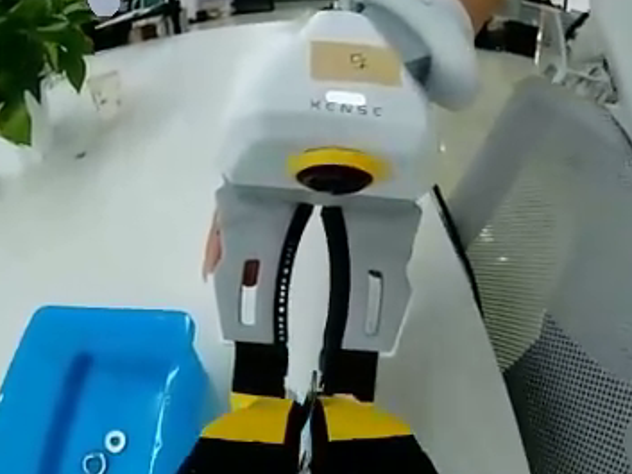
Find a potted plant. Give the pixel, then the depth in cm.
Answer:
(0, 67), 30.9 cm

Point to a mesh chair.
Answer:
(618, 390)

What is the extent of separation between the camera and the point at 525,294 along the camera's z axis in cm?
27.3

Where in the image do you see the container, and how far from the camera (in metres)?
[65, 408], 0.199 metres

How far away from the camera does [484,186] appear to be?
1.065 feet

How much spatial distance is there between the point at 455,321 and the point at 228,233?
186 millimetres

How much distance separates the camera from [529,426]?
0.224 metres

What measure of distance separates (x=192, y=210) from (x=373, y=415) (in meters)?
0.325

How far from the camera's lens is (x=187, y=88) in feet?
2.353

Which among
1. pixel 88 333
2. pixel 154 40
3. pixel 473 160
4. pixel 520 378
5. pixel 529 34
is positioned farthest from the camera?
pixel 529 34

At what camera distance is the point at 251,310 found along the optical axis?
5.87 inches

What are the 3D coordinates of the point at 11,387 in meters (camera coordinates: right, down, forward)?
(-0.184, 0.093, 0.160)

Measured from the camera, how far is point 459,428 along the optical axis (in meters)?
0.196

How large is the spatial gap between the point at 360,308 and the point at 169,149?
43.8cm

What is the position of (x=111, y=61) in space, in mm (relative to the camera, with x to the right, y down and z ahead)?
(-731, -632, 1110)

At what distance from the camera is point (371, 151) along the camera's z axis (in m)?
0.099

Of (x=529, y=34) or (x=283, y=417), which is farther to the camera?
(x=529, y=34)

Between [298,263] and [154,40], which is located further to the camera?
[154,40]

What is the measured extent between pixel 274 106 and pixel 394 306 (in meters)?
0.096

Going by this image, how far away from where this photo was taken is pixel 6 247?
33.6 cm
